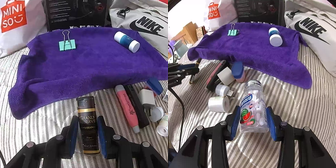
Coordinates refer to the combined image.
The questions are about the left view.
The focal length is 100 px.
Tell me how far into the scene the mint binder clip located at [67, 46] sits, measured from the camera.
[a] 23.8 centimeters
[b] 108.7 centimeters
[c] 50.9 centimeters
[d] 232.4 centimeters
a
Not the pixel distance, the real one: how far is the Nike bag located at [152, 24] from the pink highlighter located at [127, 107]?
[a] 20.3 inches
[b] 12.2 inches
b
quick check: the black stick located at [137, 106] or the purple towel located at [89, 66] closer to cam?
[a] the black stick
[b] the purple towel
a
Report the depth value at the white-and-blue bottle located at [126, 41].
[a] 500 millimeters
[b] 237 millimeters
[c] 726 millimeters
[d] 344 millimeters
b
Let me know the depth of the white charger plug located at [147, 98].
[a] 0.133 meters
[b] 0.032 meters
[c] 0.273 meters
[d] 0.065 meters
a
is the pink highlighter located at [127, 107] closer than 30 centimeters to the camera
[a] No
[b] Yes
b
